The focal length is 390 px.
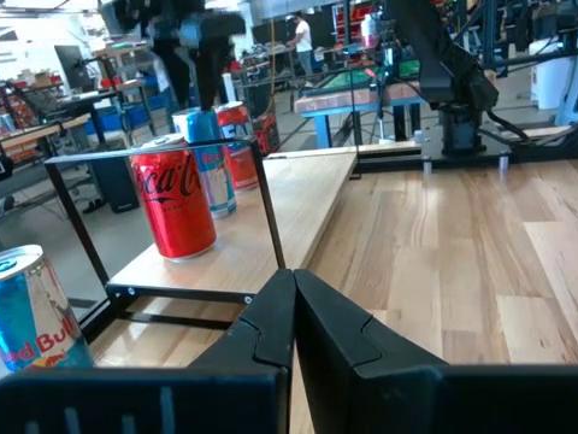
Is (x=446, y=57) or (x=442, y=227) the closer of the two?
(x=442, y=227)

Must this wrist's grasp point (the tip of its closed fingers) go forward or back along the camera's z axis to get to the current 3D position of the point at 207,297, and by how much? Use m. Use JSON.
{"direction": "forward", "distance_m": 0.238}

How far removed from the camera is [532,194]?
0.52 m

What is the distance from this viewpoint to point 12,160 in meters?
2.91

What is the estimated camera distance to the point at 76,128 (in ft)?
11.21

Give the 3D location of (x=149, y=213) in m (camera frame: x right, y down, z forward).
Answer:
(-0.143, -0.003, 0.389)

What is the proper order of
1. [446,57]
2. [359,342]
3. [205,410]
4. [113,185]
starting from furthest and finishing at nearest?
[113,185] → [446,57] → [359,342] → [205,410]

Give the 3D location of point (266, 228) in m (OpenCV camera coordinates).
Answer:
(-0.027, 0.013, 0.449)

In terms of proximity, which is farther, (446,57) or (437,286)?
(446,57)

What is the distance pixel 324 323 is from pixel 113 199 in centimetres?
369.3

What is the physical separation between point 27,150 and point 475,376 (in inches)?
154.07

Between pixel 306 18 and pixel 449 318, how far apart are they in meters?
4.36

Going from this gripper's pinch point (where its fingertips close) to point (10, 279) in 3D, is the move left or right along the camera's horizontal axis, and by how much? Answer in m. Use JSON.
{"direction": "left", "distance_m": 0.179}

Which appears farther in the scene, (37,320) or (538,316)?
(538,316)

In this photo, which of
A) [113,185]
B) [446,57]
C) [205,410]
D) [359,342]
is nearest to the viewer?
[205,410]

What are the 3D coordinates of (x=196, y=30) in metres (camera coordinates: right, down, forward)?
(-0.084, -0.168, 0.347)

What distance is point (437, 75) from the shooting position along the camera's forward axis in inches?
22.61

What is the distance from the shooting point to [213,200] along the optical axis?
48.7cm

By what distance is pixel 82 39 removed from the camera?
13.753ft

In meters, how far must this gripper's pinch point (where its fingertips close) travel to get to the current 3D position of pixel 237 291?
0.24

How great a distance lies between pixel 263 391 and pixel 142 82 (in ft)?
16.38

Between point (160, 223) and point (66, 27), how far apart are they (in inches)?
188.68

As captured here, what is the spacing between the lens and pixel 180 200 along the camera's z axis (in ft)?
1.24

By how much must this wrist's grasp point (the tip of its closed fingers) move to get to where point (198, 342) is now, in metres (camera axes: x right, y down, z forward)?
(-0.085, 0.096, 0.242)

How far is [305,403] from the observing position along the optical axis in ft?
0.90

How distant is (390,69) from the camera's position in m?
1.76

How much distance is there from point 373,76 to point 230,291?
65.63 inches
